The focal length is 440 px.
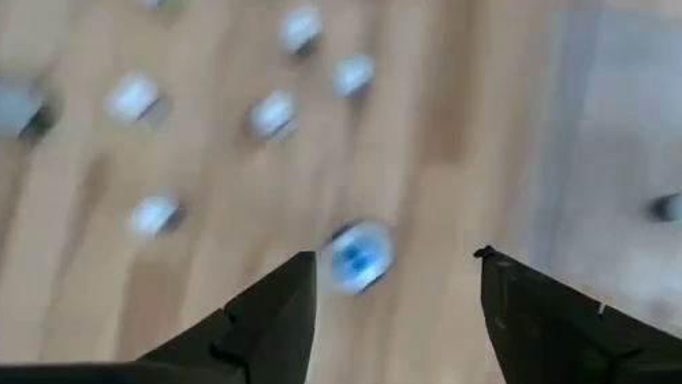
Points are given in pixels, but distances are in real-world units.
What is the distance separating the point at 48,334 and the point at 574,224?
0.37 meters

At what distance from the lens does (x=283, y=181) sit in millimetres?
311

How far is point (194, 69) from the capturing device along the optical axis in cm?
32.3

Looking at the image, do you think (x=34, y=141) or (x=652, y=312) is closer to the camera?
(x=652, y=312)

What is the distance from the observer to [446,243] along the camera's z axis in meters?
0.30

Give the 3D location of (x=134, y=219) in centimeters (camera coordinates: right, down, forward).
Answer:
(-14.3, 1.9, 31.3)

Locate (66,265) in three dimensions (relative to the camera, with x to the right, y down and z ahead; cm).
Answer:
(-18.9, 5.1, 31.2)

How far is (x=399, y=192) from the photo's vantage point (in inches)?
12.03

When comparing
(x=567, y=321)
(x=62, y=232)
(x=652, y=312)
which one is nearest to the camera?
(x=567, y=321)

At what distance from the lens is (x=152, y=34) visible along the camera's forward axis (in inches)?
12.90

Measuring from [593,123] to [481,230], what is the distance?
0.362 feet

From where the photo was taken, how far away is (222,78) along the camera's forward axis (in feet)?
1.05

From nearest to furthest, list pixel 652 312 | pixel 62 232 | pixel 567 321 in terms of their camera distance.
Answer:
pixel 567 321, pixel 652 312, pixel 62 232

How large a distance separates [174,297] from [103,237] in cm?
6.6

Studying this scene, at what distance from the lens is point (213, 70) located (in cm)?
32.2

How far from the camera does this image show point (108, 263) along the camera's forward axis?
12.23 inches

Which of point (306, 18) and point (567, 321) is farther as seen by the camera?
point (306, 18)

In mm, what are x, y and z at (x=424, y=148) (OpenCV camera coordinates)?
(59, -31, 308)

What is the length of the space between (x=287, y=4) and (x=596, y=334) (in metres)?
0.32

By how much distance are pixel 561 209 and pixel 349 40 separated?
0.19 metres

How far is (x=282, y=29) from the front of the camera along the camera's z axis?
323 millimetres

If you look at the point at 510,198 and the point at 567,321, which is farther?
the point at 510,198

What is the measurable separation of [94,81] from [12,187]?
0.09 meters
